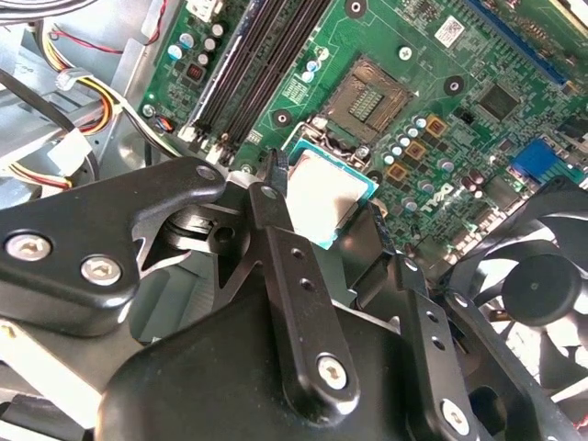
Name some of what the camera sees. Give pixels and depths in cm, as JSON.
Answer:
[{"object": "black fan", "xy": [542, 286], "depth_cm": 16.8}]

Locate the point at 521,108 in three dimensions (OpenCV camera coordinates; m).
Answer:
(0.141, -0.067, 0.223)

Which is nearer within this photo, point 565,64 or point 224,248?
point 224,248

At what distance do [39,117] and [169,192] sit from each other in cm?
12.8

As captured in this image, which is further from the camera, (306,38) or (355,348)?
(306,38)

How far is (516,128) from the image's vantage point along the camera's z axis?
22.9cm

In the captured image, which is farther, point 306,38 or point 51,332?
point 306,38

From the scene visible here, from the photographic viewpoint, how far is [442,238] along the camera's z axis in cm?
27.4

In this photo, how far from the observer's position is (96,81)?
0.208 m

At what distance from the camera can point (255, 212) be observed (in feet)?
0.335

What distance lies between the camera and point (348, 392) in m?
0.062

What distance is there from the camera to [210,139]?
9.09 inches

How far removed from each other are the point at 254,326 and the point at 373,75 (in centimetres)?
18.5

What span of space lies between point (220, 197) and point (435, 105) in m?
0.172

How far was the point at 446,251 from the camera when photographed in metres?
0.275

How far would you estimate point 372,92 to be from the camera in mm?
220

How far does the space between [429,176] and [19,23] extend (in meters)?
0.240

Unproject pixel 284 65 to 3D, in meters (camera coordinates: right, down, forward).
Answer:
(-0.005, -0.088, 0.211)
